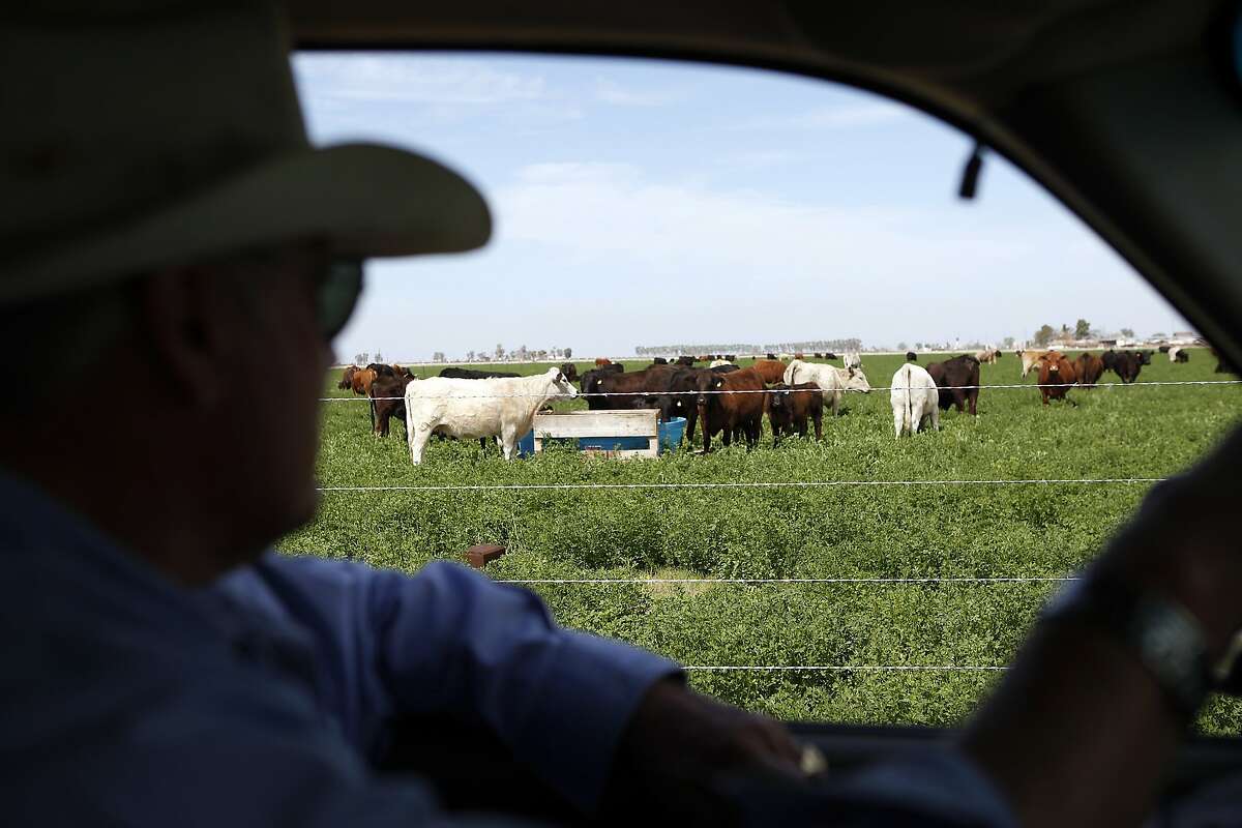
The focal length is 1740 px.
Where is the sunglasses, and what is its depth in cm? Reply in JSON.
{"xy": [337, 294], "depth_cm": 103.7}
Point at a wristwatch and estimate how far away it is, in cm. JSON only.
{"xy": [1144, 633], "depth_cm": 92.4}
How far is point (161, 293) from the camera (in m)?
0.935
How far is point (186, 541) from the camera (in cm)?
95.0
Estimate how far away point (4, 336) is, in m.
0.930
